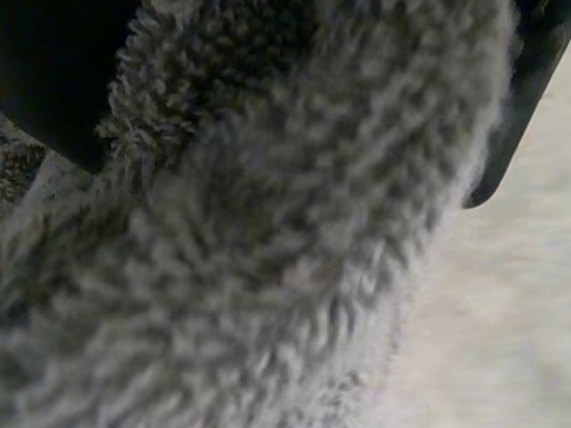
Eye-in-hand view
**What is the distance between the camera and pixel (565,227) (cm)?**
Somewhere near 54.8 cm.

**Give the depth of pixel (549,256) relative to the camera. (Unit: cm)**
That's 55.0 cm.

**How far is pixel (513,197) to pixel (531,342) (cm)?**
Close to 12.9 cm.

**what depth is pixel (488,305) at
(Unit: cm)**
It's 56.1 cm away.

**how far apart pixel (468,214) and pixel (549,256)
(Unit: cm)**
The distance is about 7.8 cm.

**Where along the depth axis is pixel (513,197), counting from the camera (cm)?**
The depth is 56.3 cm.

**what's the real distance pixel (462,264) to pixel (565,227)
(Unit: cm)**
9.5 cm

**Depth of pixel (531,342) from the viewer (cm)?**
I'd estimate 54.8 cm.

